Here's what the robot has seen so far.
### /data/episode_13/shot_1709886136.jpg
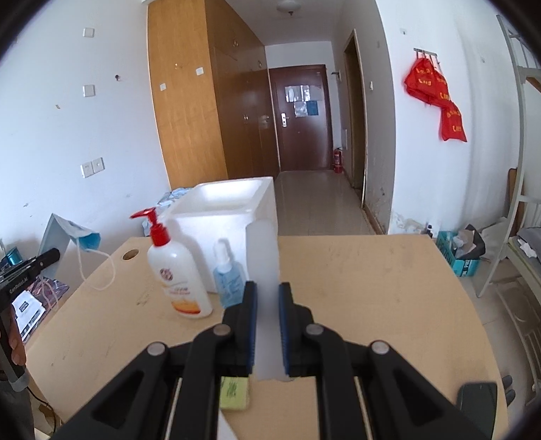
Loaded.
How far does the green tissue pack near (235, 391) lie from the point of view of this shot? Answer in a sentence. The green tissue pack near (235, 391) sits about 19.3 cm away.
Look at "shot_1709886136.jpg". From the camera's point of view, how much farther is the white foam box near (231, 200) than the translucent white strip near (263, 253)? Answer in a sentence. That's about 32.9 cm.
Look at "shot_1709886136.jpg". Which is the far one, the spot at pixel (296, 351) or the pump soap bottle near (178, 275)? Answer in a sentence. The pump soap bottle near (178, 275) is more distant.
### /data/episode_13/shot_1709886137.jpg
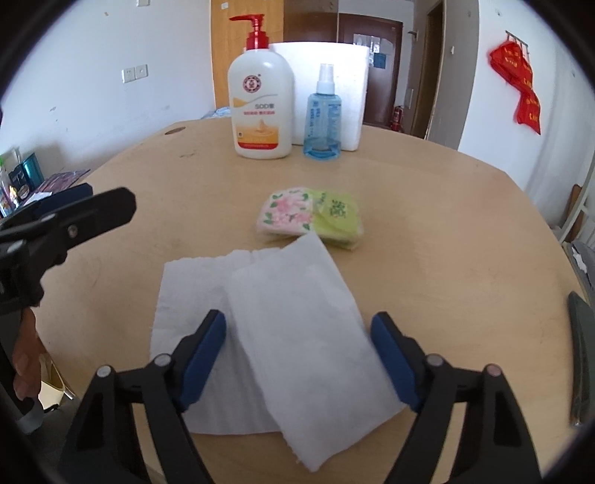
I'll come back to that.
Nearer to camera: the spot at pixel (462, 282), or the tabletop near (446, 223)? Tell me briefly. The spot at pixel (462, 282), it seems.
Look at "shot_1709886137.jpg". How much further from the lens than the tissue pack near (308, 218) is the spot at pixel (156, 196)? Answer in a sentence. It's 6.2 cm deeper.
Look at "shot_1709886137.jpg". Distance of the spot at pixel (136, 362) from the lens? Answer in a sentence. It's about 9.8 cm away.
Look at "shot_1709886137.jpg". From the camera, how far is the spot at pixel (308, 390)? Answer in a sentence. I'd say 9.2 cm.
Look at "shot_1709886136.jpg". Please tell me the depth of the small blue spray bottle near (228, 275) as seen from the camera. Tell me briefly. Roughly 30.1 cm from the viewpoint.
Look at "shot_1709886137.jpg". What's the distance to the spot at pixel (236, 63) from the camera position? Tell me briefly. About 19.1 cm from the camera.
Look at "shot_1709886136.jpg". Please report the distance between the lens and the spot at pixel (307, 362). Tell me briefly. Close to 6.4 cm.
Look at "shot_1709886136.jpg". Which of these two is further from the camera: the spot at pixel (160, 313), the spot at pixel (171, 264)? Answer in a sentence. The spot at pixel (160, 313), it's more distant.
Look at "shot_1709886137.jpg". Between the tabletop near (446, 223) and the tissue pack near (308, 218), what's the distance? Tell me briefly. ~14.5 cm
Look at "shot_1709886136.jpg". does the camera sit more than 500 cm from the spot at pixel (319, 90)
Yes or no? No.
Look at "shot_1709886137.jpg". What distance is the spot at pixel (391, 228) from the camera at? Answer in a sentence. It's about 18.3 cm away.
